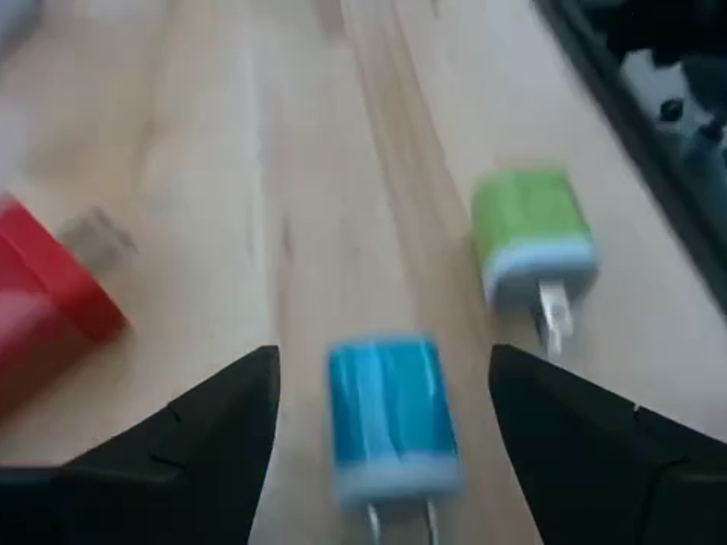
Input: So how far away from us is the blue charger plug at pixel <386, 412> in this picture?
Output: about 0.109 m
Input: How long would a straight line from the green charger plug at pixel <532, 238> to the blue charger plug at pixel <386, 412> be?
Output: about 0.063 m
Input: camera to the spot at pixel <515, 489> distance pls
Output: about 0.127 m
Input: From where the camera stands, is the green charger plug at pixel <532, 238> or the spot at pixel <64, 498> closer?
Output: the spot at pixel <64, 498>
Input: What depth does the camera see the spot at pixel <361, 268> at?
Output: about 0.161 m
Input: Estimate the real-world distance between the spot at pixel <361, 268> and the spot at pixel <705, 294>.
Output: about 0.112 m
